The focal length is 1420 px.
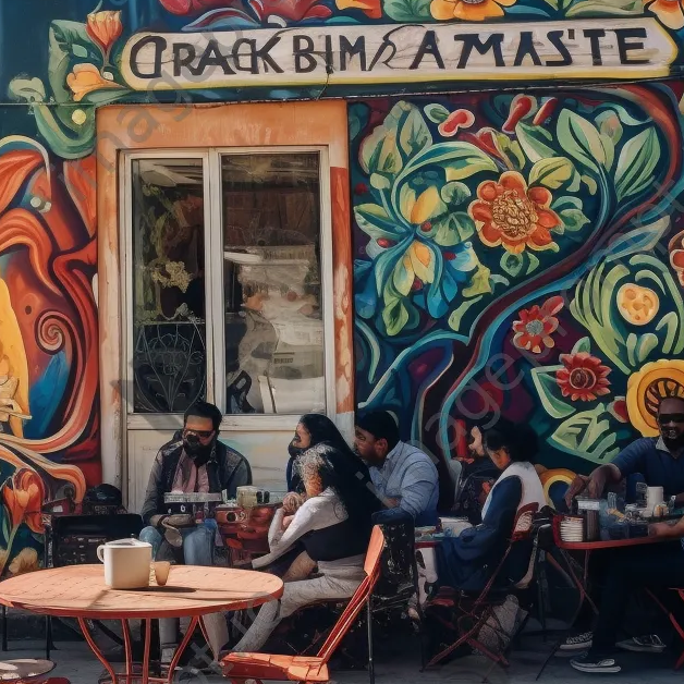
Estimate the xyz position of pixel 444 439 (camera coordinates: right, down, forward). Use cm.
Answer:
(65, 62, 906)

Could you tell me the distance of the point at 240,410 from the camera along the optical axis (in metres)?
9.28

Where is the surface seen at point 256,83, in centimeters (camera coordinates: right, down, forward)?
(-55, -167, 912)

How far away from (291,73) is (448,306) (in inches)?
71.1

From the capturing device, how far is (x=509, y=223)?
9063mm

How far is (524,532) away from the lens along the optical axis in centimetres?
765

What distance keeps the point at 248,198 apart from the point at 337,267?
775 mm

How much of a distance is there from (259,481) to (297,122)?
2346 millimetres

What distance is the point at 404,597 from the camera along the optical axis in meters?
7.73

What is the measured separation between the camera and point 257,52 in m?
9.10

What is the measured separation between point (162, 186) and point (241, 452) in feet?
6.03

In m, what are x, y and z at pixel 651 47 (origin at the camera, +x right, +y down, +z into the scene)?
(1.96, -1.87, 9.05)

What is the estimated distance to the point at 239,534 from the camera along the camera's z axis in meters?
8.00

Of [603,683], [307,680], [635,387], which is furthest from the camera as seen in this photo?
[635,387]

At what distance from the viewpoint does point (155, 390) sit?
366 inches

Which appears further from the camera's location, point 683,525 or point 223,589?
point 683,525

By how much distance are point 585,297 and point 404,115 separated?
1.63m

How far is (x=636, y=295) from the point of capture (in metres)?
9.04

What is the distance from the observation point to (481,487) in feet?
28.9

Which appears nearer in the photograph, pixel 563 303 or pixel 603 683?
pixel 603 683

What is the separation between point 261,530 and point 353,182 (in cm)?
244

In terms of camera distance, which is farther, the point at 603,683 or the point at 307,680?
the point at 603,683

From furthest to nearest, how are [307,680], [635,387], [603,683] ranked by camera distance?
1. [635,387]
2. [603,683]
3. [307,680]
